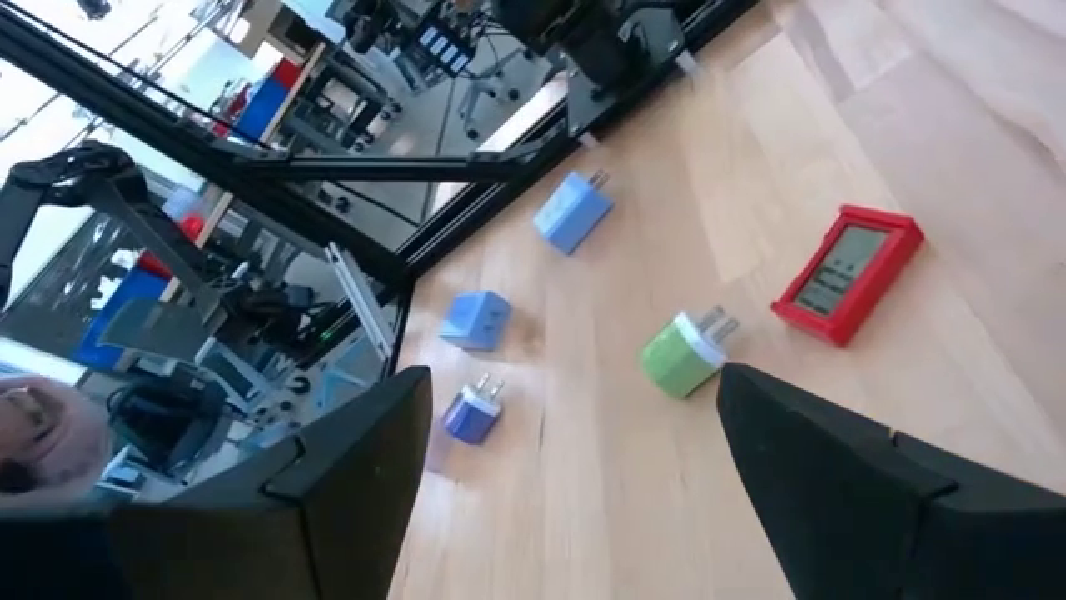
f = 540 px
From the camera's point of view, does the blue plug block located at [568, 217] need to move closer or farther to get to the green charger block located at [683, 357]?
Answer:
Closer
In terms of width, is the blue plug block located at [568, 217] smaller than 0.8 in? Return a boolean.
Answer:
False
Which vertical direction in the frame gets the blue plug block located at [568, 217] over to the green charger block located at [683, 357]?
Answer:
Down
